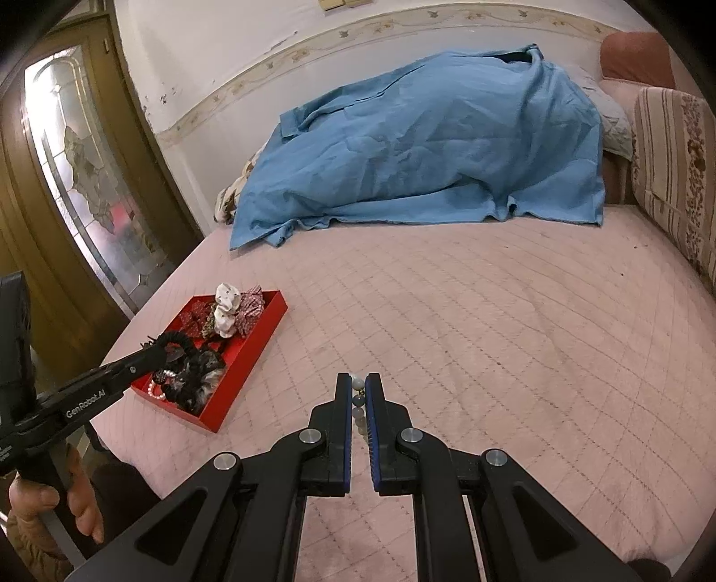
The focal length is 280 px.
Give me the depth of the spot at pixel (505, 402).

roughly 0.225 meters

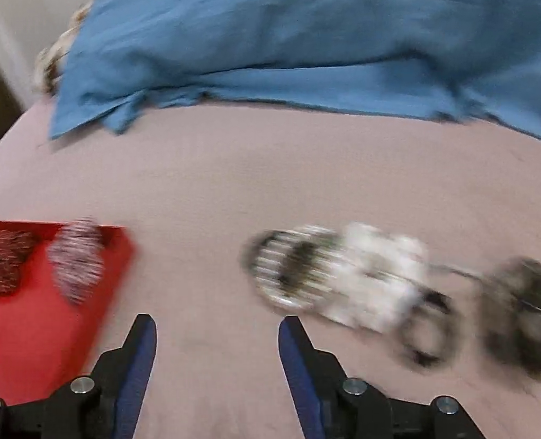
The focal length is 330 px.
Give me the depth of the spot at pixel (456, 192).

roughly 0.300 meters

